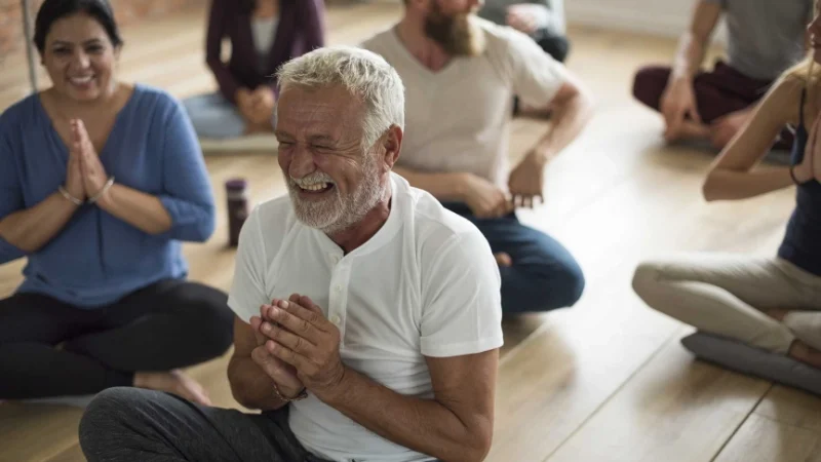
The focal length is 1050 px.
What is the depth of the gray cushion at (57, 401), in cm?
256.6
